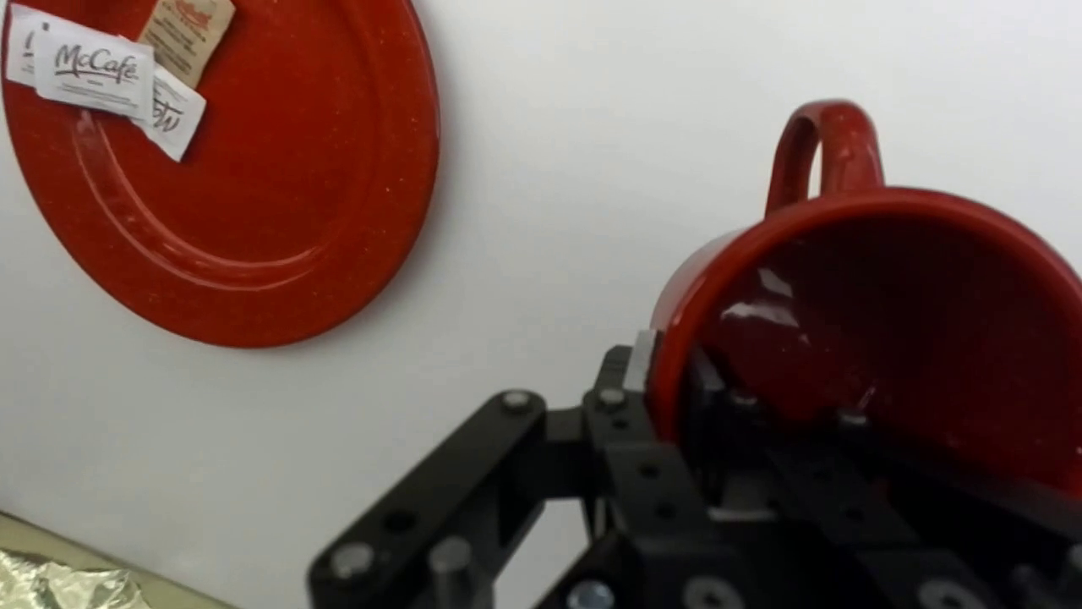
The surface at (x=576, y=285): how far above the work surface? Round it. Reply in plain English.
The surface at (x=576, y=285) is 0 cm above the work surface.
